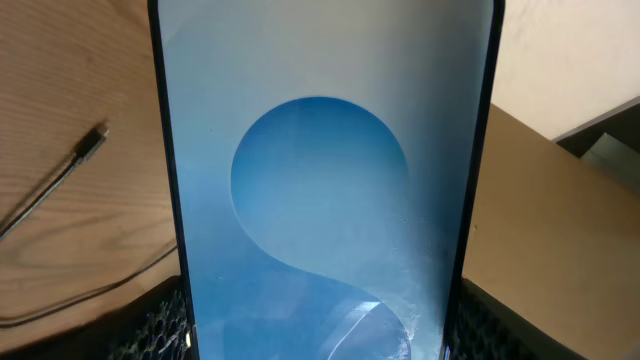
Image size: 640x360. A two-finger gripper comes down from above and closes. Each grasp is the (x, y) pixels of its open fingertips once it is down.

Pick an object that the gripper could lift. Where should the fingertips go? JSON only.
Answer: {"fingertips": [[59, 142], [111, 152]]}

